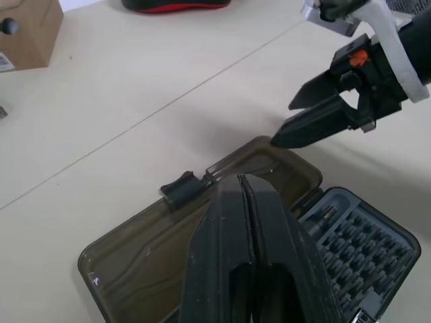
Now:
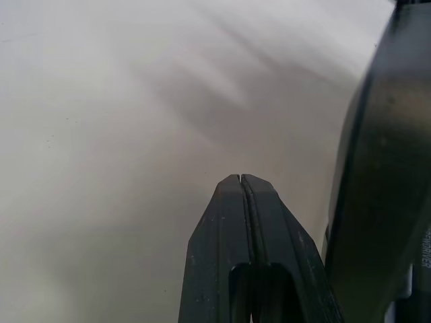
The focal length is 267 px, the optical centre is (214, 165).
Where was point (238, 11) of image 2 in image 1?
[237, 105]
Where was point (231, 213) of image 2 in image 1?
on the gripper
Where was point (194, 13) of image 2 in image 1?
[205, 119]
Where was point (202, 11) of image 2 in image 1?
[211, 115]
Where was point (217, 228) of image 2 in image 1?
on the gripper
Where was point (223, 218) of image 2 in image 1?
on the gripper
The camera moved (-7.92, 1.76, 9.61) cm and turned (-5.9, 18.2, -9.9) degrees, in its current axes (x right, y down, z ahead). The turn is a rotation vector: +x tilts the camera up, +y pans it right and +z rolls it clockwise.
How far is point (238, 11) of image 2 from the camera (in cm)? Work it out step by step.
Same point in image 1: (237, 105)
Lens distortion: small
Without the rotation = (237, 105) rotated by (5.9, -18.2, 9.9) degrees = (164, 71)
Shift in x = 164 - 238 = -74 px
Pixels from centre = 164 - 214 = -50 px
Depth = (focal length * move right - pixels from centre * move ahead) / shift = (267 * (-7.92) - (-50) * 9.61) / (-74) = (-2114.64 - (-480.5)) / (-74) = -1634.14 / (-74) = 22.1 cm
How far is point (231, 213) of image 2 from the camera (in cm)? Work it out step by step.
Same point in image 1: it moves with the camera, so can't triangulate
Depth ≈ 7.0 cm
